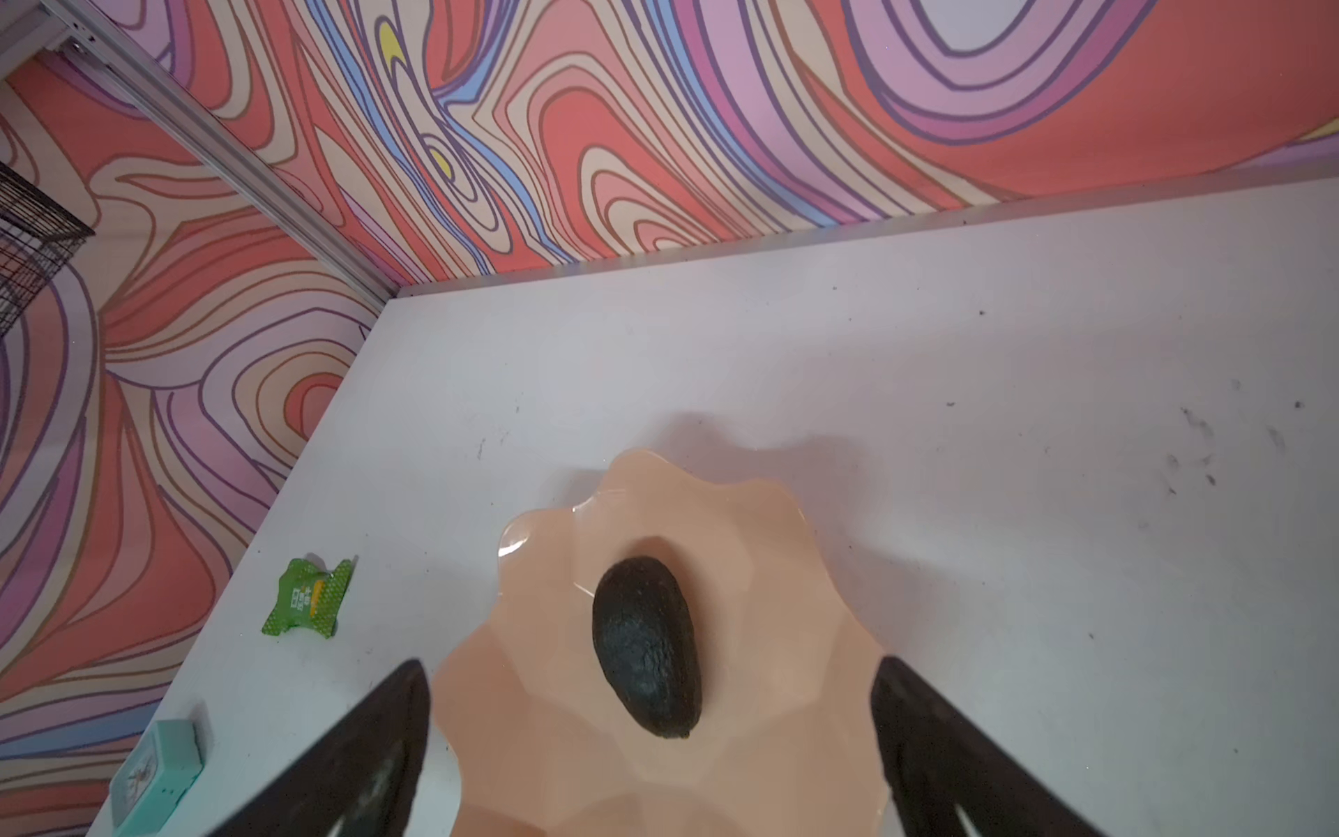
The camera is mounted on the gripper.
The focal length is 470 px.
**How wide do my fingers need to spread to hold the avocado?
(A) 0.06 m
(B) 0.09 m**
(A)

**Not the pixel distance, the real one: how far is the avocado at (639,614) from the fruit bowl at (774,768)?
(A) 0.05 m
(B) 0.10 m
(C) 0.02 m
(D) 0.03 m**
(B)

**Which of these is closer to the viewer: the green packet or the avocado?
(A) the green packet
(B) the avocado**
(B)

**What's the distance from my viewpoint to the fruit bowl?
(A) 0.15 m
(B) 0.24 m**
(B)

